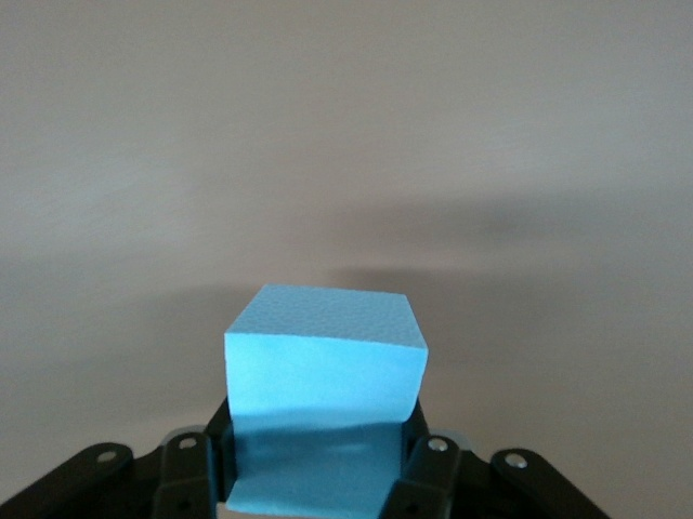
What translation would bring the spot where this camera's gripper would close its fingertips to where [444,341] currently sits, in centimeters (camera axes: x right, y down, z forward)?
(7.1, -1.3, 10.4)

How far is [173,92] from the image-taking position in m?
0.236

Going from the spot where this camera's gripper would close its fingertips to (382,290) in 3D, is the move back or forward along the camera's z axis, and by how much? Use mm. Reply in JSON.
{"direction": "forward", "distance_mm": 96}

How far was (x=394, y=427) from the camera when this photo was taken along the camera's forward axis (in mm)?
129

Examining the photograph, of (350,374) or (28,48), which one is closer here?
(350,374)

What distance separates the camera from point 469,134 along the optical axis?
0.254m

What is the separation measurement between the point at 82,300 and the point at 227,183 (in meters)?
0.110

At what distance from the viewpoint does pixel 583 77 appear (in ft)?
0.839

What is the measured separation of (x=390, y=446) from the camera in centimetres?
13.1

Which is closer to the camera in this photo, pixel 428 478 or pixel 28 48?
pixel 428 478

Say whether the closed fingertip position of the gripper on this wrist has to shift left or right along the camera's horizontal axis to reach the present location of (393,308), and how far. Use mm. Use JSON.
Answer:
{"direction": "right", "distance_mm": 26}

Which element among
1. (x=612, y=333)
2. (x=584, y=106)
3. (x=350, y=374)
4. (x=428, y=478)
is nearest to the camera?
(x=428, y=478)

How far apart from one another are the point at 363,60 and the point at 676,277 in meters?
0.248

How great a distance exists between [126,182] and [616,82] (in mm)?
302

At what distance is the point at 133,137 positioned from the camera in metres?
0.237

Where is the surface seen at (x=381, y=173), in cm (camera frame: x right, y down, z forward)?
(1.9, -5.4, 25.2)

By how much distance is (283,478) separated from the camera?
0.133 m

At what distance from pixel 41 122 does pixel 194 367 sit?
0.536ft

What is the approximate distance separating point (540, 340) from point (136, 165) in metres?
0.272

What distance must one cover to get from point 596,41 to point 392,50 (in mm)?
126

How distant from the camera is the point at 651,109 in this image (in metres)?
0.262

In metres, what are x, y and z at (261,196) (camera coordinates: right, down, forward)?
(-0.052, -0.040, 0.248)

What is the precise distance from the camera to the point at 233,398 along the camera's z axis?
0.414 feet

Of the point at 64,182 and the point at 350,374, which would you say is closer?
the point at 350,374

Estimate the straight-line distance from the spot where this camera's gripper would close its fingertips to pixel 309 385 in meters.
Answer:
0.047

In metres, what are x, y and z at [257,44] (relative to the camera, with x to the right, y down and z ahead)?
(-0.053, -0.125, 0.237)

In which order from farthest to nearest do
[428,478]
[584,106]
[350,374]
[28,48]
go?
[584,106]
[28,48]
[350,374]
[428,478]
